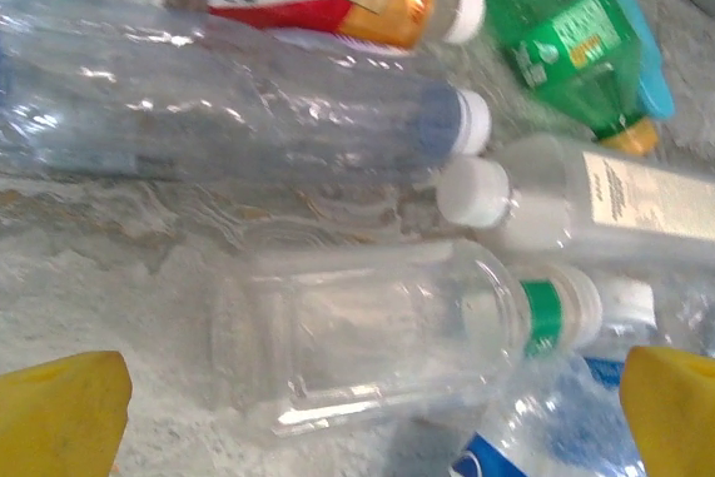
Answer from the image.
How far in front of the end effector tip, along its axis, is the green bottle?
Around 7.7 inches
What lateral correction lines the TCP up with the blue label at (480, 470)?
Right by 1.5 inches
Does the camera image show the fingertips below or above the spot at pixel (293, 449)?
Above
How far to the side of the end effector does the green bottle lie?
Right by 4.0 inches
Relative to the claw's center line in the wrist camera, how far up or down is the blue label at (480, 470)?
Down by 3.5 inches
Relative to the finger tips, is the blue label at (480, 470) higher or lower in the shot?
Lower
